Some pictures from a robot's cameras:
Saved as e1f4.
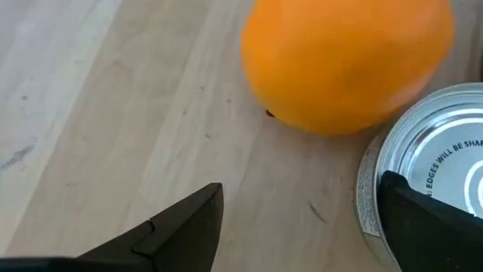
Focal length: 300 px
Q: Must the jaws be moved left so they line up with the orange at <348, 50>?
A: nope
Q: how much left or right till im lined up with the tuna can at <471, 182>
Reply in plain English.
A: 6.3 centimeters right to line up with the tuna can at <471, 182>.
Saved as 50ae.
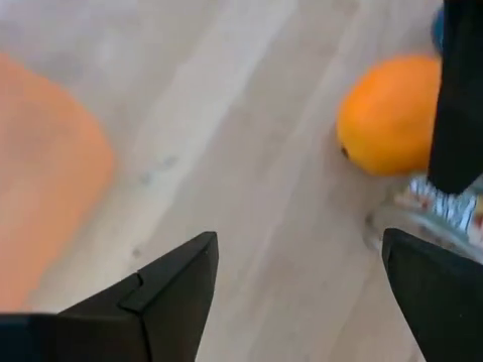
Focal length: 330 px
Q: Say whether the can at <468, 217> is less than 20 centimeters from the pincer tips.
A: yep
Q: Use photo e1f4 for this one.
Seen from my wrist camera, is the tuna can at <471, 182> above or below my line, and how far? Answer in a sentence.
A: Nudge it 0.4 centimeters up.
